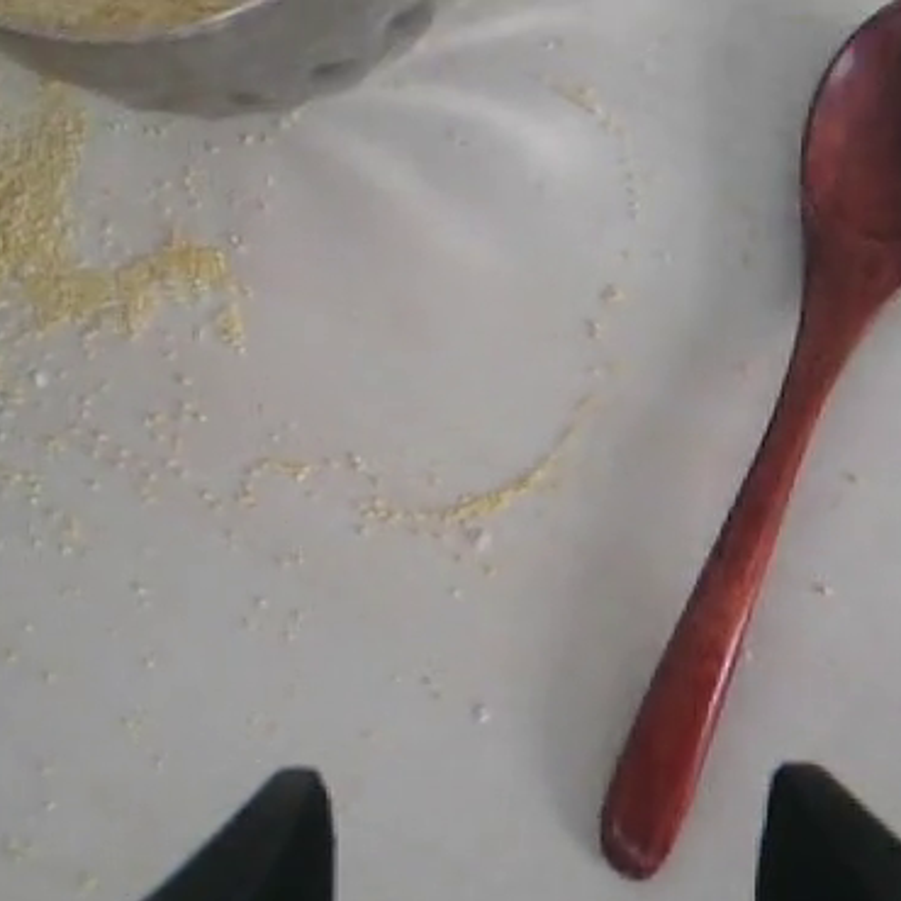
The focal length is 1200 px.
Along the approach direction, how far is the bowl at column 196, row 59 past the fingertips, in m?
0.133 meters.
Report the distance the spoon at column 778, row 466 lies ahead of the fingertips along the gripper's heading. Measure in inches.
4.9 inches.
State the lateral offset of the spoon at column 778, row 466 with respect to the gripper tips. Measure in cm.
Right by 4.6 centimeters.
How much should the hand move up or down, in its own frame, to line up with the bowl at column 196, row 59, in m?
Up by 0.076 meters.
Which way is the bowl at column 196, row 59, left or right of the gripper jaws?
Left.
